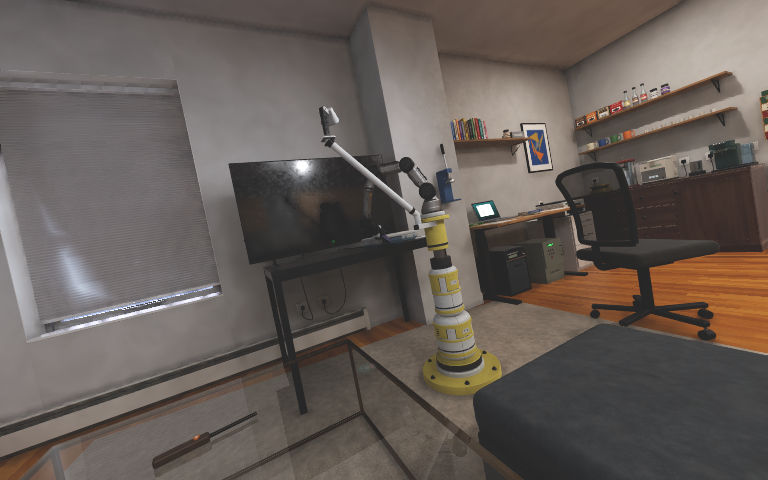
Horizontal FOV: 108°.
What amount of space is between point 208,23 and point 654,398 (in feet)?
10.28

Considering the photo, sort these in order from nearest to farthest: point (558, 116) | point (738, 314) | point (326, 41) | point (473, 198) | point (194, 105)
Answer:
point (738, 314), point (194, 105), point (326, 41), point (473, 198), point (558, 116)

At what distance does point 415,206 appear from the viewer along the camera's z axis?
7.785 ft

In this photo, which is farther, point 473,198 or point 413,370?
point 473,198

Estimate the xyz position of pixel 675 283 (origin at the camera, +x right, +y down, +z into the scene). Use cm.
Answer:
(232.9, 34.8, 224.8)

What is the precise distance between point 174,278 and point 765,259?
4.79 meters

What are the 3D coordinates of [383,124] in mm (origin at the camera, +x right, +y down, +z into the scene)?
(-4, -975, 2375)

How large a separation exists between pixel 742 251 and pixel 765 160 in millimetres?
934

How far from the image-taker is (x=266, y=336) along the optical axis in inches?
86.39

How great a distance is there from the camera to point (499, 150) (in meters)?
3.45

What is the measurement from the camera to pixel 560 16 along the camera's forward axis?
2.89 metres

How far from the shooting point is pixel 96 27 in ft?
6.04

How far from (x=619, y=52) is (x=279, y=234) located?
15.330ft

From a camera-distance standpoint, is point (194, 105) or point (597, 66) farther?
point (597, 66)

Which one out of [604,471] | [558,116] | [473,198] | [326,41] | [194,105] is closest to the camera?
[604,471]

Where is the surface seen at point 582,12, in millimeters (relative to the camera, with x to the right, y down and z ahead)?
(2044, -2342, 2896)

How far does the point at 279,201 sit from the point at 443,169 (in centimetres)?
143.8

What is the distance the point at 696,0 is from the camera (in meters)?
2.94

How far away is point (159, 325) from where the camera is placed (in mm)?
1906

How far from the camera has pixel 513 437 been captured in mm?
595

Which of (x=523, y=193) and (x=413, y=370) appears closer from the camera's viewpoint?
(x=413, y=370)

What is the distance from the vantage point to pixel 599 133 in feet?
12.83

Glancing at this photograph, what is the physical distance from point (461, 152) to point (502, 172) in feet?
2.17
